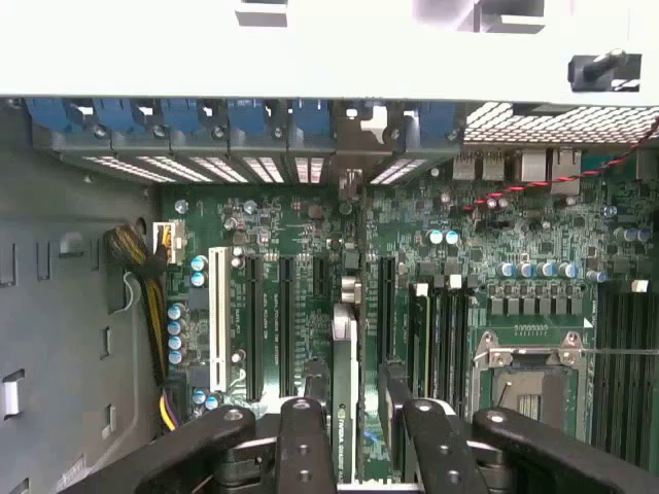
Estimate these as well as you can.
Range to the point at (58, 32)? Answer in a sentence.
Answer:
The z-distance from the camera to the point at (58, 32) is 9.5 cm.
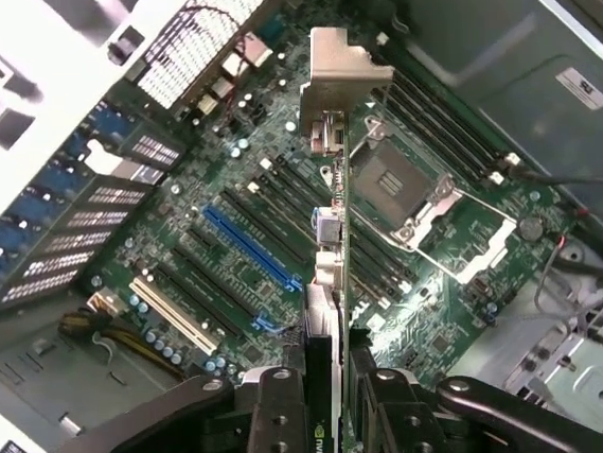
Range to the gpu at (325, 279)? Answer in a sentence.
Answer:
The z-distance from the camera to the gpu at (325, 279) is 15.2 cm.
